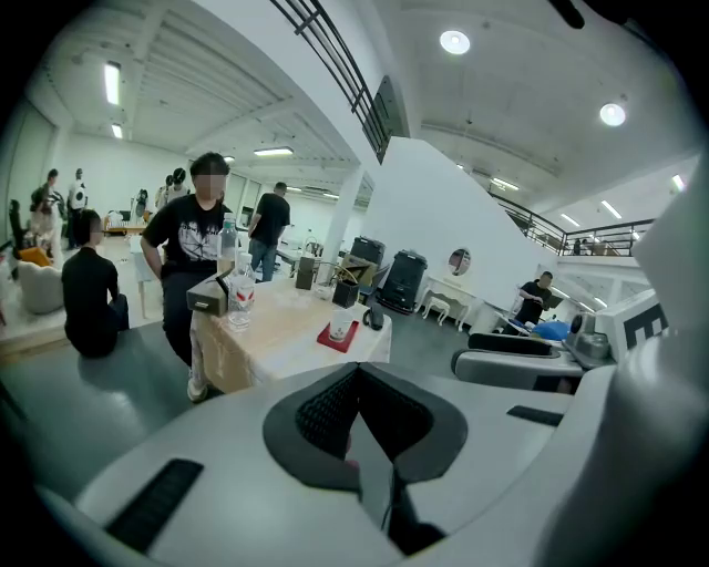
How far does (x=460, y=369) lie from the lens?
0.336ft

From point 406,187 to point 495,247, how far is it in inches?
87.52

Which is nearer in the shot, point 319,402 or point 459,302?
point 319,402

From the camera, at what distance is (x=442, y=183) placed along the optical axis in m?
2.90

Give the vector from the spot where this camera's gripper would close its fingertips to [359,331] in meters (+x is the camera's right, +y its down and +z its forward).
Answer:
(0.004, 0.134, 0.516)

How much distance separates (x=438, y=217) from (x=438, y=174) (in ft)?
3.10

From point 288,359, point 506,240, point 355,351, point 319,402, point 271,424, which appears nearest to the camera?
point 271,424

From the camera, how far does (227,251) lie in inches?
19.89

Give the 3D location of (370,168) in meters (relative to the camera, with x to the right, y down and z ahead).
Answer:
(0.290, -2.317, 3.005)

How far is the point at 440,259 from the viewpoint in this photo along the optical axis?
10.254ft

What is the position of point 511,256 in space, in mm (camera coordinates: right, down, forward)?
(3176, -545, 2688)

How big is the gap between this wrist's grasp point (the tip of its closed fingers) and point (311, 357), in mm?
370

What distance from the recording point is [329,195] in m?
4.82

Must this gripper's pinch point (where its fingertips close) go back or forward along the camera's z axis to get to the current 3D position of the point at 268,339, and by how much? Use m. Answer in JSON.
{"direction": "forward", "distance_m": 0.322}

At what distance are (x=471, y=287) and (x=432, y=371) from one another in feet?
7.50

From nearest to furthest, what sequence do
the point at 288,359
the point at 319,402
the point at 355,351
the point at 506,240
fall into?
1. the point at 319,402
2. the point at 288,359
3. the point at 355,351
4. the point at 506,240

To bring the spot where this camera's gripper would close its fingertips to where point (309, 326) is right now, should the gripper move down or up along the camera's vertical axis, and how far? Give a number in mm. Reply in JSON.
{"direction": "down", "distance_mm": 98}

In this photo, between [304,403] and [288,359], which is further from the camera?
[288,359]

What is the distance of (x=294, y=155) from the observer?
3184 mm

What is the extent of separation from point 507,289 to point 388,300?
258.9 centimetres

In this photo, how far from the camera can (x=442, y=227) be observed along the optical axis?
119.58 inches

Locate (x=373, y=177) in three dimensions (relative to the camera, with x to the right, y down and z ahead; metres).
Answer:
(0.382, -2.284, 3.269)

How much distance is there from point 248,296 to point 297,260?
1.95 meters

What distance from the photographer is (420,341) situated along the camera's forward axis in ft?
6.87

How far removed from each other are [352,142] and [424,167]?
5.611 ft

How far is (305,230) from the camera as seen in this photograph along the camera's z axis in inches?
208.95
